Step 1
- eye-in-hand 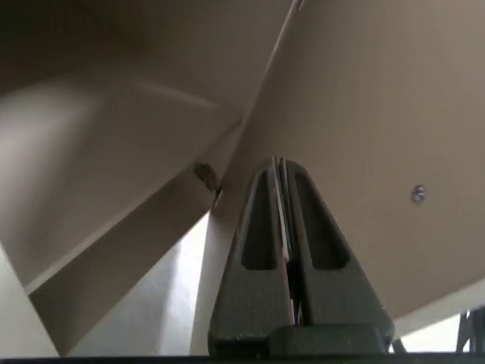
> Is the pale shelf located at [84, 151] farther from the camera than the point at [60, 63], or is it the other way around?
the point at [60, 63]
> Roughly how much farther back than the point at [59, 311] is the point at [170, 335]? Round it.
20 cm
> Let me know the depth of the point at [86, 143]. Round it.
44 cm
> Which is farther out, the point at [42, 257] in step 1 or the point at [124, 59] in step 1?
the point at [124, 59] in step 1
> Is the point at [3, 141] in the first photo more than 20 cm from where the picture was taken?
yes
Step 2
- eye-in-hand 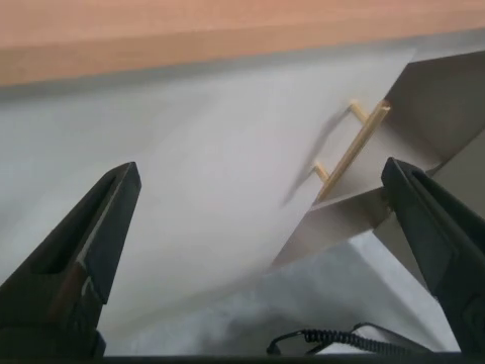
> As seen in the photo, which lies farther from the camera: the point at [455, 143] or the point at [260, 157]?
the point at [455, 143]
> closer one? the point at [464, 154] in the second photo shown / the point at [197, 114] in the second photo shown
the point at [197, 114] in the second photo shown
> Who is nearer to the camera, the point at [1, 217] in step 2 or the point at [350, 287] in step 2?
the point at [1, 217] in step 2
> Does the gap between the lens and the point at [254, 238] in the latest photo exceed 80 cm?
no
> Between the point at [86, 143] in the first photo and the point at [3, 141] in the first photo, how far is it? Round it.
9 cm
